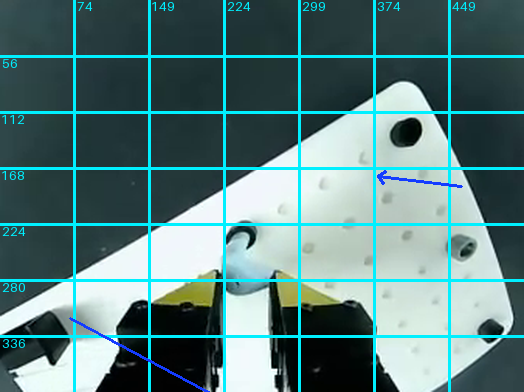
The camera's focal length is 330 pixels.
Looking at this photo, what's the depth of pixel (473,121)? approximately 0.136 m
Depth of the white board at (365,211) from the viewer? approximately 0.135 m
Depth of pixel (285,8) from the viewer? approximately 0.133 m
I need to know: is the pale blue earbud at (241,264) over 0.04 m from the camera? yes
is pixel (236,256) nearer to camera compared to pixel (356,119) yes
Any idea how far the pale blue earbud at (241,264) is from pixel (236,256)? approximately 0.003 m
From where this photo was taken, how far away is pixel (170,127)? approximately 0.140 m
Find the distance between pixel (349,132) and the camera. approximately 0.131 m
